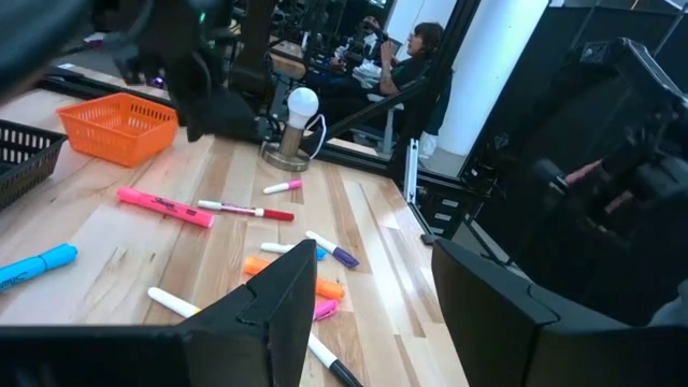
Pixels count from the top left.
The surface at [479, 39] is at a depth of 130.6 inches.
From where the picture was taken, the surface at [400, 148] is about 31.7 inches away.
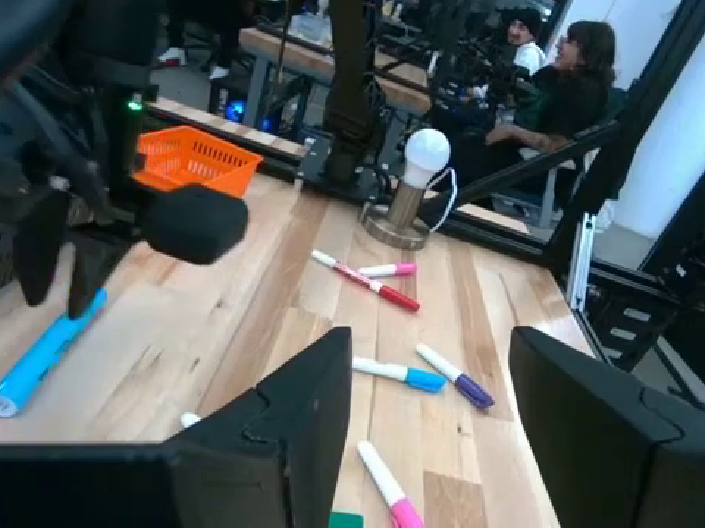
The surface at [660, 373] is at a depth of 88.0 inches.
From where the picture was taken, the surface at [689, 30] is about 21.6 inches away.
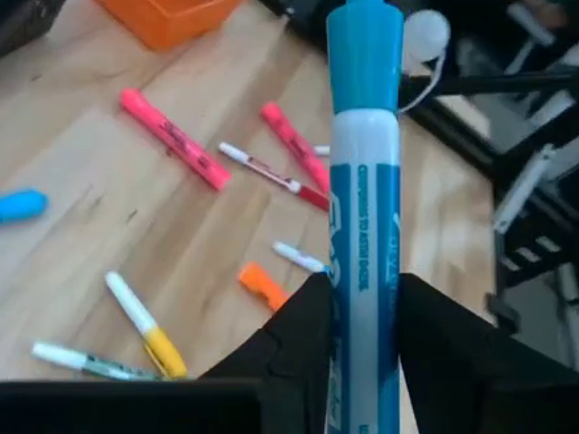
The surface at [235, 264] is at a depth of 14.6 inches.
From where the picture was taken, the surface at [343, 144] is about 3.9 inches away.
